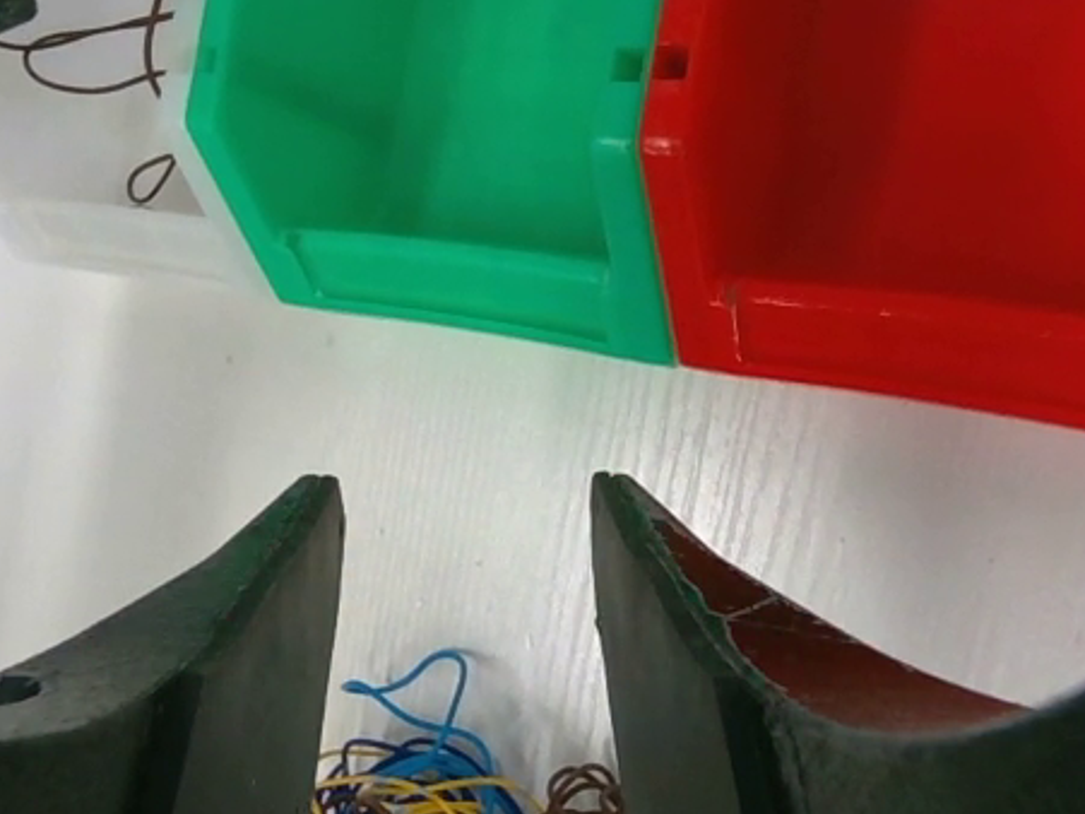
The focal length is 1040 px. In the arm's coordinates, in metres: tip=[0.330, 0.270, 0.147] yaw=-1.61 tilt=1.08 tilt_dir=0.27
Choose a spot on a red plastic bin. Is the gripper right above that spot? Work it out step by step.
Red plastic bin: at (1066, 63)
Going straight down, the gripper lands at: (724, 491)
Gap right in the image ≈ 0.082 m
Gap up in the image ≈ 0.097 m
Image right, in the arm's axes = (cos(yaw), sin(yaw)) = (cos(-1.61), sin(-1.61)) = (-0.039, -0.999)
Image up, in the arm's axes = (-sin(yaw), cos(yaw)) = (0.999, -0.039)
Move = gap right × image right + gap up × image up = 0.082 × (-0.039, -0.999) + 0.097 × (0.999, -0.039) = (0.094, -0.086) m
Goal = tip + move = (0.330, 0.270) + (0.094, -0.086) = (0.424, 0.184) m
Length of the move = √(0.094² + (-0.086)²) = 0.127 m
Lined up (within 0.02 m)? 0.127 ≥ 0.02, so no
